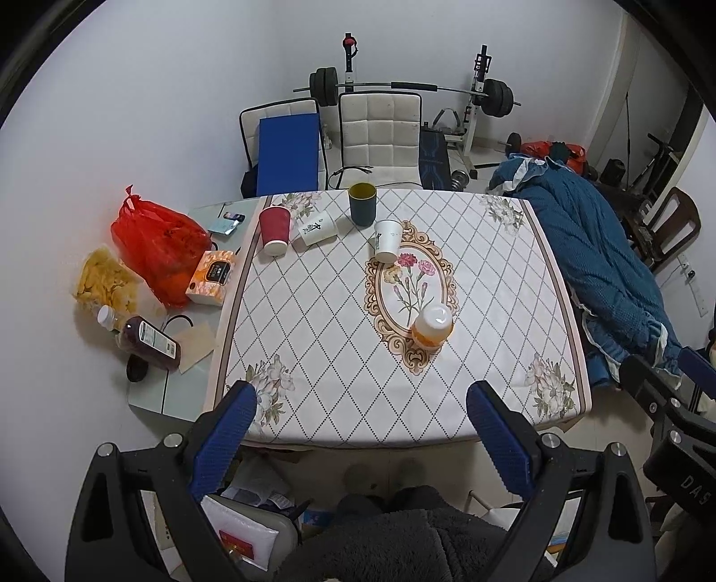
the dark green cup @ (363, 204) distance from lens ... 25.6 in
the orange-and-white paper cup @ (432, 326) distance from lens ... 19.3 in
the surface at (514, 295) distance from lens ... 24.1 in
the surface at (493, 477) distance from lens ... 39.1 in
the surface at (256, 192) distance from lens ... 47.9 in
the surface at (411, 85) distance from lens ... 59.9 in
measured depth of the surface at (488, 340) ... 22.0 in
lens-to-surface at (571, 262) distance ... 43.8 in
